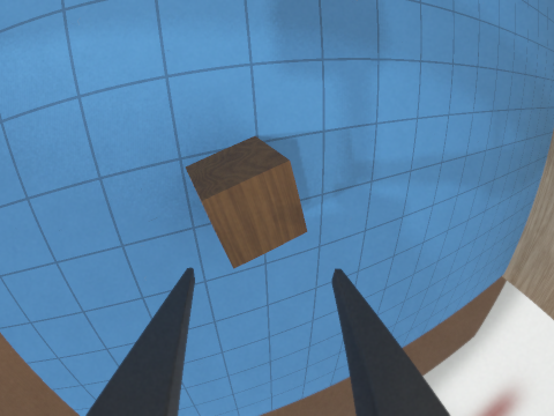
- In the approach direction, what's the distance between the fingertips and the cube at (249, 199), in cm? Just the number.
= 5.1
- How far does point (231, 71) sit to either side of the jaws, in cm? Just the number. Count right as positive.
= -1.9
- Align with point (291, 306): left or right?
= right
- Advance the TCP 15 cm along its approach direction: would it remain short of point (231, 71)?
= Nope.
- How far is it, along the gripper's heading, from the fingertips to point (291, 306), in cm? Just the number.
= 10.4
